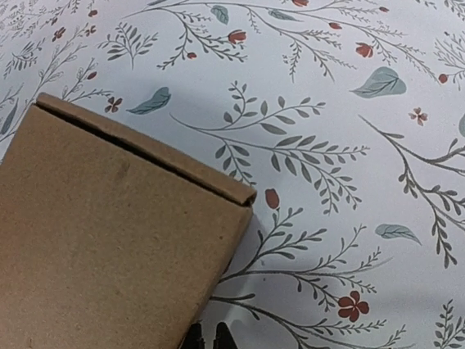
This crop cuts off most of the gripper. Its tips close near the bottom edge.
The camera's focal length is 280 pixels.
Operator: How close are the fingertips to the cardboard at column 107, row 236, distance-wise? Use cm. Roughly is fine.
Robot: About 5cm straight-line.
